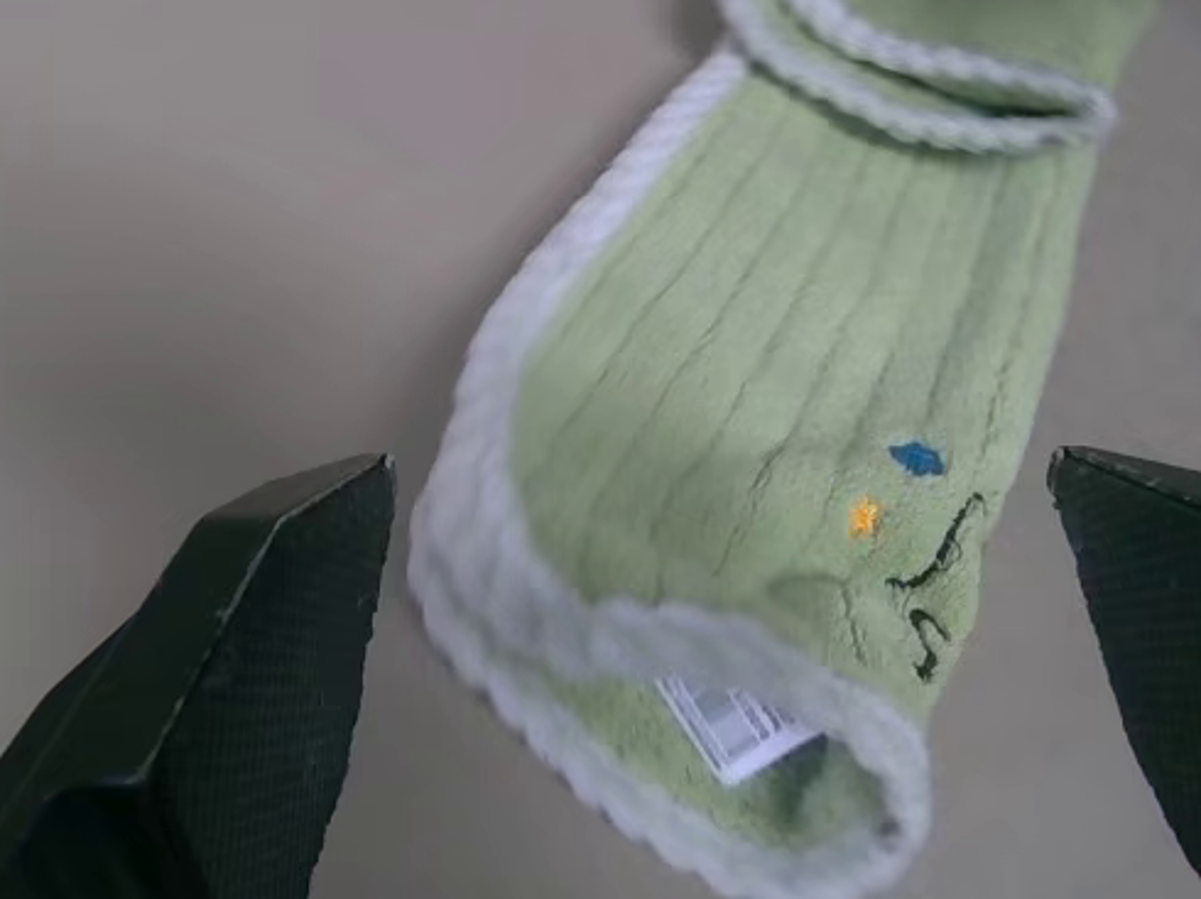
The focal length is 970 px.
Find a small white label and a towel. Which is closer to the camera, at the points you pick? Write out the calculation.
Small white label: pixel (738, 733), depth ~ 15.5 cm
Towel: pixel (743, 405), depth ~ 18.8 cm
Compare the depths: 15.5 < 18.8
Answer: small white label
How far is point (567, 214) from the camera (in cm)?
22.0
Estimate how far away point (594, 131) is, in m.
0.24
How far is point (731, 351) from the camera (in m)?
0.20
